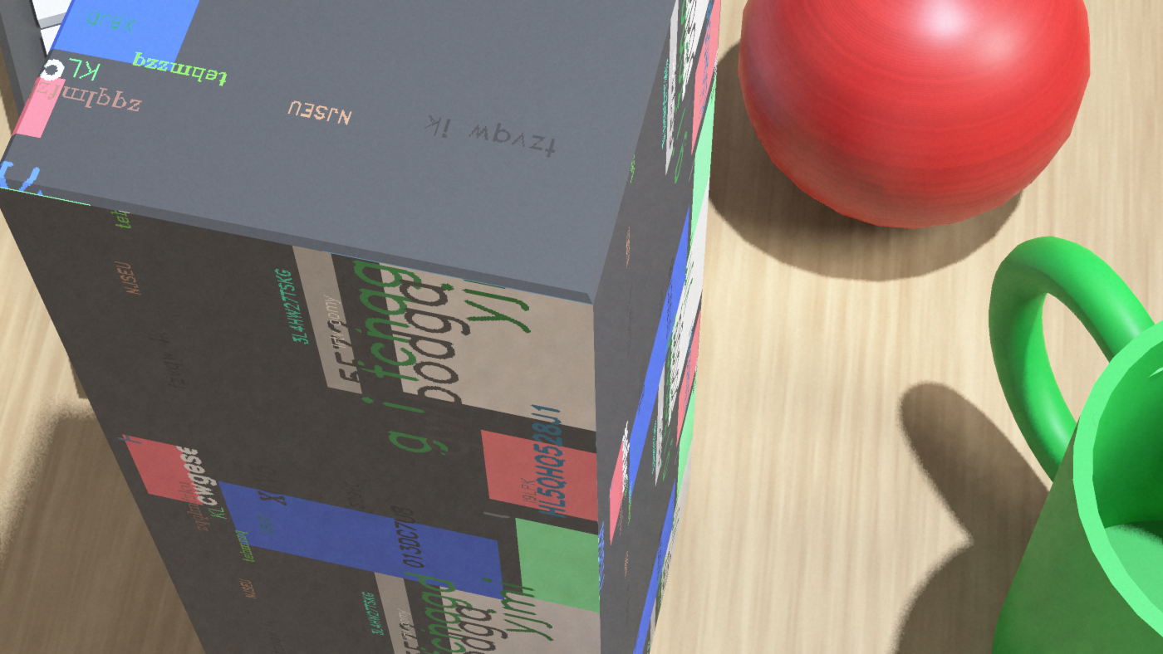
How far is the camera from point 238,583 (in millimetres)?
322

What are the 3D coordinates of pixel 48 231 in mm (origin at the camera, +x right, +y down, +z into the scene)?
(-59, -10, 239)

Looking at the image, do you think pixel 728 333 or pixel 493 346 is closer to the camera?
pixel 493 346

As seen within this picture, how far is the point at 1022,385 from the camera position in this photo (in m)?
0.408

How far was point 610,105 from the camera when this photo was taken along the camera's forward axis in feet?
0.774

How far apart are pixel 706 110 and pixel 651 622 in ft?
0.420

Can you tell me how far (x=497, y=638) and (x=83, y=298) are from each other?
0.093 meters

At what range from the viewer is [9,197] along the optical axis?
0.234m

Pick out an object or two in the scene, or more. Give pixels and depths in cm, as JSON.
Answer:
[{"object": "mug", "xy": [1126, 408], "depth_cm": 36.7}]

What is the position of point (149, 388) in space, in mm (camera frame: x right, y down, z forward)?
(-53, 8, 269)

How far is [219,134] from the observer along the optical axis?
23.5 centimetres

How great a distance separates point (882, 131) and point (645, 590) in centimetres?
10.4

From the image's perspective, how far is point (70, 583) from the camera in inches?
16.66

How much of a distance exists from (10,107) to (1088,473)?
0.851 feet

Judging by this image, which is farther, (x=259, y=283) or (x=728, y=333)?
(x=728, y=333)

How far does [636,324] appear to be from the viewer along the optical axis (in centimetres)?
27.1

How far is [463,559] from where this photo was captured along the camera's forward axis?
0.293 metres

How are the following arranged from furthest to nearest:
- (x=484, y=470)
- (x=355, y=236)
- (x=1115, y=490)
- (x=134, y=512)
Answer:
(x=134, y=512)
(x=1115, y=490)
(x=484, y=470)
(x=355, y=236)
